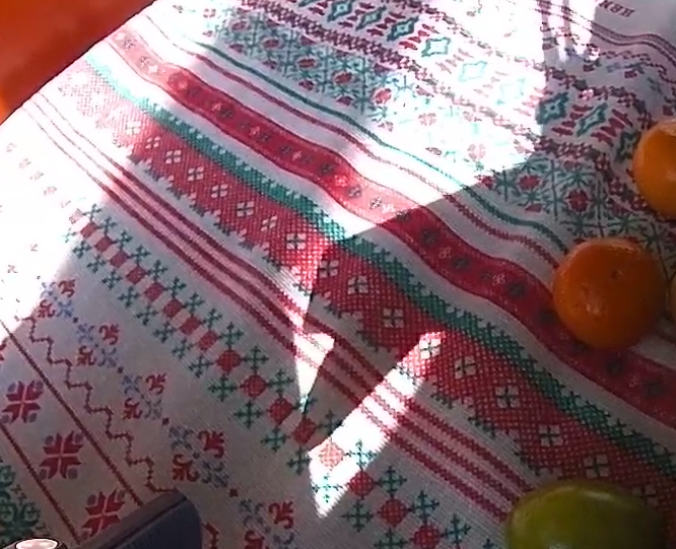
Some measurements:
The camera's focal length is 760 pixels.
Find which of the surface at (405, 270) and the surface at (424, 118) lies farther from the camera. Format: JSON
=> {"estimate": "surface at (424, 118)"}
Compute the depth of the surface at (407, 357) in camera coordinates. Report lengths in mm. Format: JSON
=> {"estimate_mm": 208}
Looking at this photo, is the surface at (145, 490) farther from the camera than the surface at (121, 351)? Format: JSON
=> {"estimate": false}
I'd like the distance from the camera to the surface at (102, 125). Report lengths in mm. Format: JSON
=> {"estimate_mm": 303}
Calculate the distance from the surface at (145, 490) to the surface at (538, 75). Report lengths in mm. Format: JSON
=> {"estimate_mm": 194}
